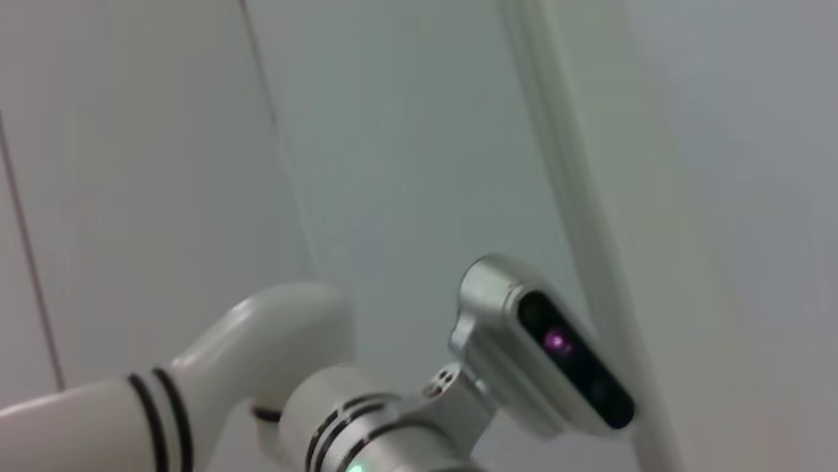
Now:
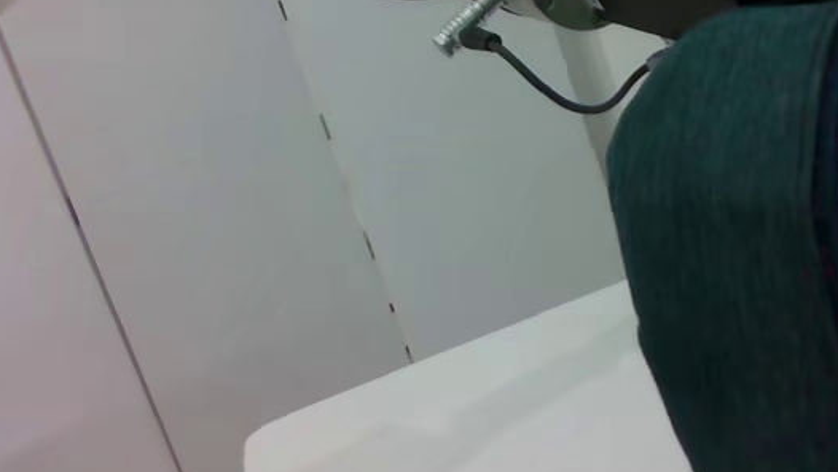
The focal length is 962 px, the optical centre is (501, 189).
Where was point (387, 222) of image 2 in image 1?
out of view
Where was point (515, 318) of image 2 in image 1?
out of view
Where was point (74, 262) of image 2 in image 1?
out of view
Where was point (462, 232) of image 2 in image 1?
out of view
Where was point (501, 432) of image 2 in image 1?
out of view
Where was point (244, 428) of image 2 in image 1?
out of view
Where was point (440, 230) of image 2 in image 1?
out of view
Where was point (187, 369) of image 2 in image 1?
out of view
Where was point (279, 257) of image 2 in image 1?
out of view
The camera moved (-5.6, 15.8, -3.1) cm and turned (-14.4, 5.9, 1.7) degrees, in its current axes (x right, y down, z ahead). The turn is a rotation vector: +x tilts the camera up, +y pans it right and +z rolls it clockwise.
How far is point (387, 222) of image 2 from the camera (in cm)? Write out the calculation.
Same point in image 1: out of view, so can't triangulate
Estimated depth: about 142.8 cm
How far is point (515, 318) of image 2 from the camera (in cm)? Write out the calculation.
Same point in image 1: out of view, so can't triangulate
Estimated depth: about 145.6 cm
